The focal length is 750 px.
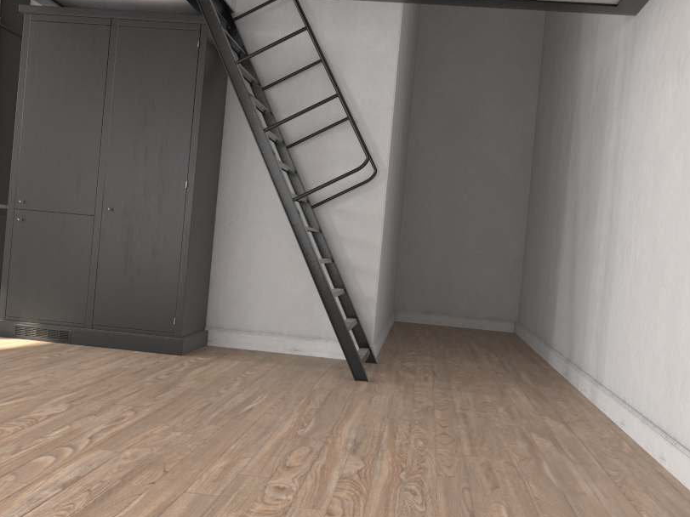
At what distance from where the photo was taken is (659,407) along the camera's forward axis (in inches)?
140

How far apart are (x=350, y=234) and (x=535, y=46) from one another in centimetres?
468

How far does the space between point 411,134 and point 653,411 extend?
6.10m

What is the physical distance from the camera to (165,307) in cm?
530

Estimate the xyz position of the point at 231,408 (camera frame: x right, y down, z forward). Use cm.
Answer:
(-57, 75, 378)

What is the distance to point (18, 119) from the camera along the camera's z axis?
213 inches

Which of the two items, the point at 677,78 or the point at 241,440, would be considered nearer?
the point at 241,440

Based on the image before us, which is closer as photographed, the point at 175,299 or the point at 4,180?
the point at 175,299

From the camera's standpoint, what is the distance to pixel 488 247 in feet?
30.1

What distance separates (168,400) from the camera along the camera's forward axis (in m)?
3.83

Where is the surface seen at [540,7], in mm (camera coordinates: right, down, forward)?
(1216, -1562, 4667)

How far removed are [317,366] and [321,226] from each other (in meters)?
1.12

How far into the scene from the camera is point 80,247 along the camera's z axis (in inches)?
211

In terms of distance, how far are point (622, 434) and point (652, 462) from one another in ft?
1.78

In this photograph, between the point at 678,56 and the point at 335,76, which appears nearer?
the point at 678,56

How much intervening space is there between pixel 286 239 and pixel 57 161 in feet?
5.69

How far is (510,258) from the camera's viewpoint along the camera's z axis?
9.14m

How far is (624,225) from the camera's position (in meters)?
4.49

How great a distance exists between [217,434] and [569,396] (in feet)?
8.72

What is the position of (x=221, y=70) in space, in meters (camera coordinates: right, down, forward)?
(-0.93, -1.41, 5.67)

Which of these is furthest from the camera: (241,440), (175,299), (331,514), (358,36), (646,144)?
(358,36)

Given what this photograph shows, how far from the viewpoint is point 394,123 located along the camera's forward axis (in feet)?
19.5

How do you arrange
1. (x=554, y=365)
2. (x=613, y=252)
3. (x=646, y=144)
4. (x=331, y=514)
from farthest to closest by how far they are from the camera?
(x=554, y=365) > (x=613, y=252) > (x=646, y=144) > (x=331, y=514)
